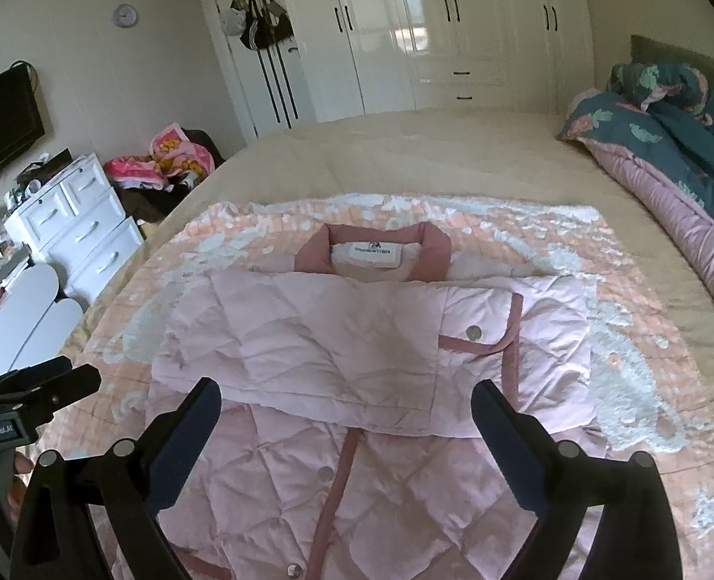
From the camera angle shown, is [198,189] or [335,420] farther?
[198,189]

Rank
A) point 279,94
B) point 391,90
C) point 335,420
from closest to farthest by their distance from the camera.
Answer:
point 335,420 < point 391,90 < point 279,94

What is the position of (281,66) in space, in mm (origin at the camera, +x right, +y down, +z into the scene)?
(-681, -2085, 2289)

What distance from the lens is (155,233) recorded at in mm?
732

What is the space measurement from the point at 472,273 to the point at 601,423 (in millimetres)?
243

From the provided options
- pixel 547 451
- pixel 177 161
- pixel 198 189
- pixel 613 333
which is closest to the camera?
pixel 547 451

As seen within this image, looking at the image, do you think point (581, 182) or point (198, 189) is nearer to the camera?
point (581, 182)

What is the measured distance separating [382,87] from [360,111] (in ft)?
0.872

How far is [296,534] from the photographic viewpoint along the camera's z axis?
0.634 feet

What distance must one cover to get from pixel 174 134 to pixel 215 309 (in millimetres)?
2046

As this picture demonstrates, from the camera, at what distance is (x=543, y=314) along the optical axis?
0.917 ft

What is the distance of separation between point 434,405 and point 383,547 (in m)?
0.126

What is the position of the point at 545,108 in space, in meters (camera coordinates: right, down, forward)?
(1.460, -1.398, 1.780)

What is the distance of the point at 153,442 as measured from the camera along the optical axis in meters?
0.063

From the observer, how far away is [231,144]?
2650 millimetres

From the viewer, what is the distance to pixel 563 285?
30.0cm

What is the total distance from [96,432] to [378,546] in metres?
0.411

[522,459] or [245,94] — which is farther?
[245,94]

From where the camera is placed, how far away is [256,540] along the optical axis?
0.188 meters

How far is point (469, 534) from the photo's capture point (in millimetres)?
172

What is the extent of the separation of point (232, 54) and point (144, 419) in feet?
10.619

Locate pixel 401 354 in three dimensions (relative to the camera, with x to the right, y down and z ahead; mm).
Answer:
(40, 59, 276)

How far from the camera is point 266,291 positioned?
0.352 metres
